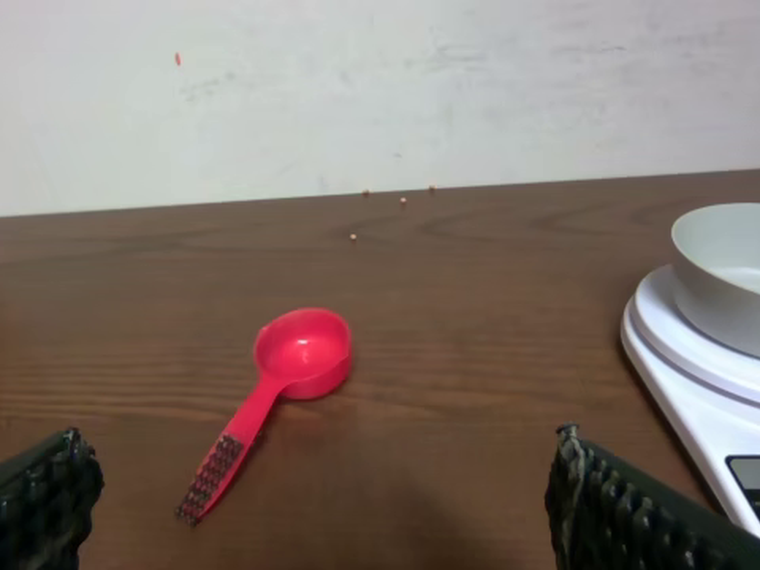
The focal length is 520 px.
jaw tips to the scale at (743,404) forward along the gripper's pointing direction: 0.143 m.
jaw tip to the red scoop at (303,342) distance: 0.266 m.
finger-to-white bowl at (754,246) gap: 0.367 m.
side offset from the gripper to the scale at (743,404): Right: 0.220 m.
